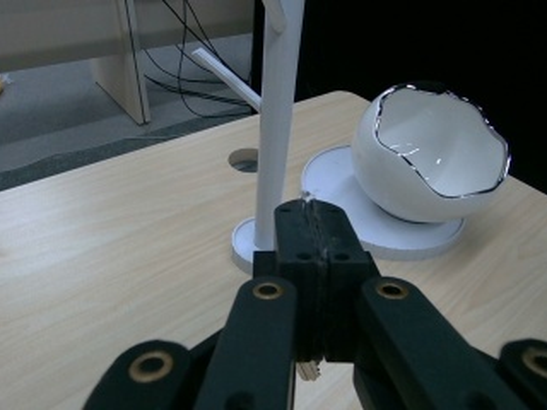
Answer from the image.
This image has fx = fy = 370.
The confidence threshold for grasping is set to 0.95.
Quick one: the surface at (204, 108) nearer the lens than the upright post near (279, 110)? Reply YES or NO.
NO.
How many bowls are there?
One bowl.
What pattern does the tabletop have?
The tabletop has a light wood grain pattern.
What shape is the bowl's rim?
The bowl's rim is wavy and roughly round.
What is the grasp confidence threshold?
0.95
